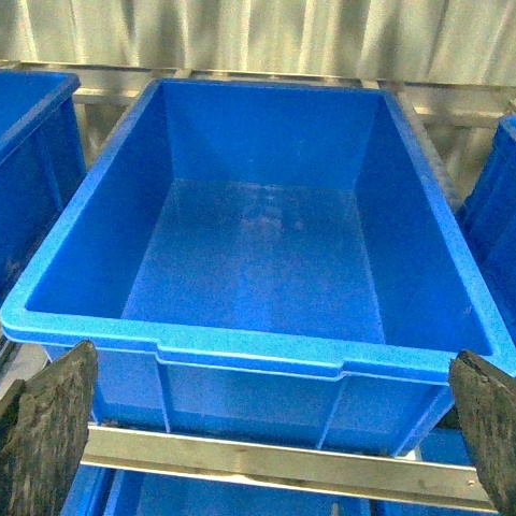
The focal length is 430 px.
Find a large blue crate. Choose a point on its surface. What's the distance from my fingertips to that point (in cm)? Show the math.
Where the fingertips would meet: pixel (268, 354), depth ≈ 10.2 cm
Large blue crate: pixel (258, 257), depth ≈ 60.4 cm
Forward = object depth − fingertip depth = 60.4 − 10.2 = 50.2 cm
Right of the fingertips ≈ 3.0 cm
Down from the fingertips ≈ -3.1 cm
Straight-line distance = √(forward² + right² + down²) = √(50.2² + 3.0² + (-3.1)²) = 50.4 cm
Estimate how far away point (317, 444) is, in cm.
37.4
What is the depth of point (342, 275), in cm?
57.5
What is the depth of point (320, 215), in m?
0.679
